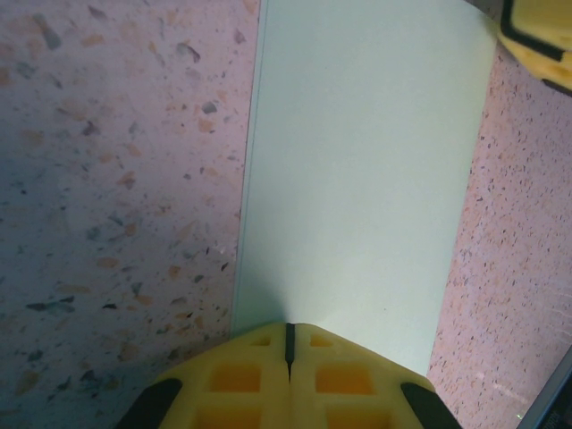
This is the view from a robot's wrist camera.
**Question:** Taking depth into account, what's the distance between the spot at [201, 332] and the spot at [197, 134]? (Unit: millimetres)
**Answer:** 44

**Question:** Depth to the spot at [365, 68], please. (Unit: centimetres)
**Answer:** 9.2

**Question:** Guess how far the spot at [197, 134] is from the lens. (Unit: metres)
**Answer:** 0.069

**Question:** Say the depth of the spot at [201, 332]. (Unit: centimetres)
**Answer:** 7.9

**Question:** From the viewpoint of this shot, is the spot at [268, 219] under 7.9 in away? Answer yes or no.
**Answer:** Yes.

